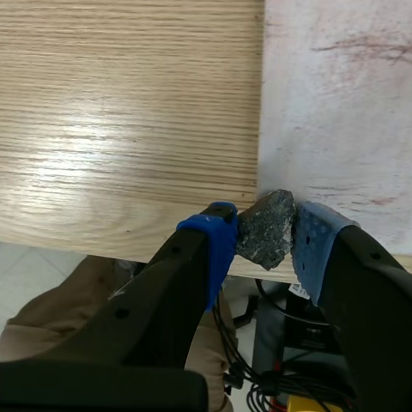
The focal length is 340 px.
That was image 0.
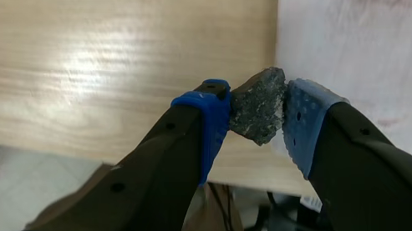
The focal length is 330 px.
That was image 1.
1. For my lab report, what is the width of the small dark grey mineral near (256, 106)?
~0.022 m
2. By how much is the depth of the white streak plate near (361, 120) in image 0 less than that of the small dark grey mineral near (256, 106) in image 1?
0.039 m
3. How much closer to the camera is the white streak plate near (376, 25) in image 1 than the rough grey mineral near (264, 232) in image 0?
0.034 m
